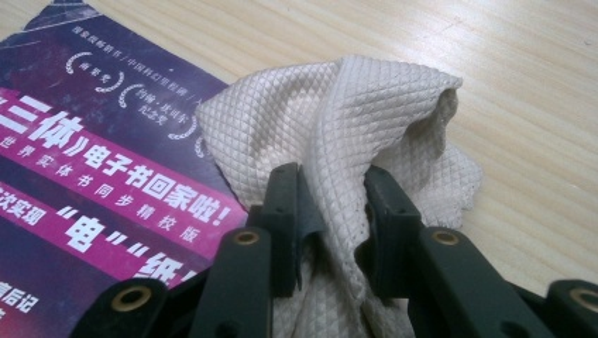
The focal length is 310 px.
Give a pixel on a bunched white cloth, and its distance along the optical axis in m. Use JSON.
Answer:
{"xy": [339, 127], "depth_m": 0.095}

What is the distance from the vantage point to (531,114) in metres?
0.15

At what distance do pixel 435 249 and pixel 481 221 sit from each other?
0.07 meters

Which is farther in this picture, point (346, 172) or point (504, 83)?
point (504, 83)

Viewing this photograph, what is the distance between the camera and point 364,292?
0.254 ft

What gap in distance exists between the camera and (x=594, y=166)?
0.438 feet

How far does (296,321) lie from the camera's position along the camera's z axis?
83mm

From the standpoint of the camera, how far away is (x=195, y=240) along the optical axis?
10.9 centimetres

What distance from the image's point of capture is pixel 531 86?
15.5 cm

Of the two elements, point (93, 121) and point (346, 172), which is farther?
point (93, 121)

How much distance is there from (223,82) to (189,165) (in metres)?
0.04

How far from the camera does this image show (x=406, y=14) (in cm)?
17.9

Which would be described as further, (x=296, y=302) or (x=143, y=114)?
(x=143, y=114)

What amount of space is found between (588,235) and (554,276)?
0.081 ft

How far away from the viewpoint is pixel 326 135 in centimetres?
9.4

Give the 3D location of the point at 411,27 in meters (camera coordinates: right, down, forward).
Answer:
(0.064, -0.081, 0.173)

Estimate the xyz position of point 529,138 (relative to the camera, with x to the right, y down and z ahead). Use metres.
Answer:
(0.106, -0.014, 0.140)

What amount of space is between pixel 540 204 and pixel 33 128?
0.701 ft
